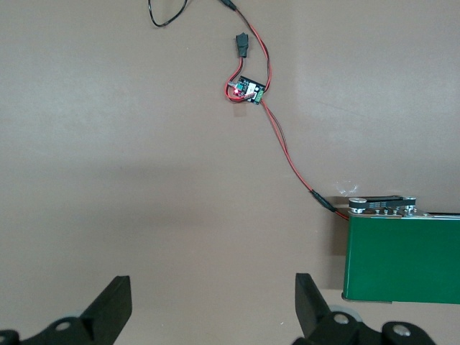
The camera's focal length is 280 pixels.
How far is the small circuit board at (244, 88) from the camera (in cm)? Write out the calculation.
Actual size ≈ 5.2 cm
Endpoints: (235, 84), (262, 95)
Size in the image = √((262 − 235)² + (95 − 84)²) = 29 px
Depth = focal length × actual size ÷ size in the image = 280 × 5.2 ÷ 29 = 50.2 cm
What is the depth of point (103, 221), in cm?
55.2
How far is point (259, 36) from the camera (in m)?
0.482
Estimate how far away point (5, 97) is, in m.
0.521
